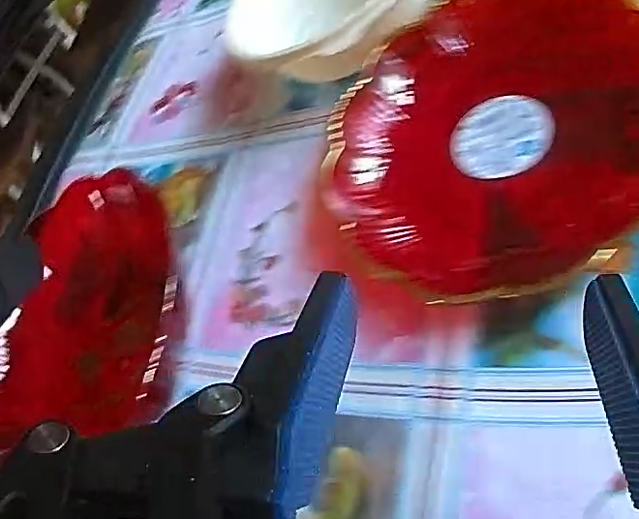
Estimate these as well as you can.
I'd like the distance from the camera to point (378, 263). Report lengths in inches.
8.9
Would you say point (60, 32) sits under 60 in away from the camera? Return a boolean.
False
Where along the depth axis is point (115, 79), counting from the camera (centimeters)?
50.9
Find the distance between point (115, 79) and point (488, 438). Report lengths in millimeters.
452
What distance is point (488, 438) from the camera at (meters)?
0.201
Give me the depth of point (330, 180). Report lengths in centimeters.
26.0
